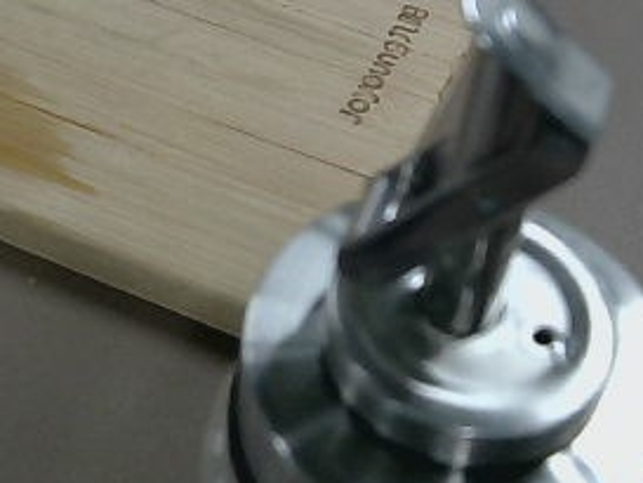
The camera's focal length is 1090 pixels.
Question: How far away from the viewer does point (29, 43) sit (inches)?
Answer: 14.7 in.

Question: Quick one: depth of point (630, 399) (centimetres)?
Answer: 12.4 cm.

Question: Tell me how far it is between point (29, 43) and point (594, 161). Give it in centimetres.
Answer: 20.2 cm.

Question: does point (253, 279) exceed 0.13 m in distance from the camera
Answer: Yes.

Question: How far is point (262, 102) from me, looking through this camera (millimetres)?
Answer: 364 mm.

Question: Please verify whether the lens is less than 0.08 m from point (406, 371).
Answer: No.

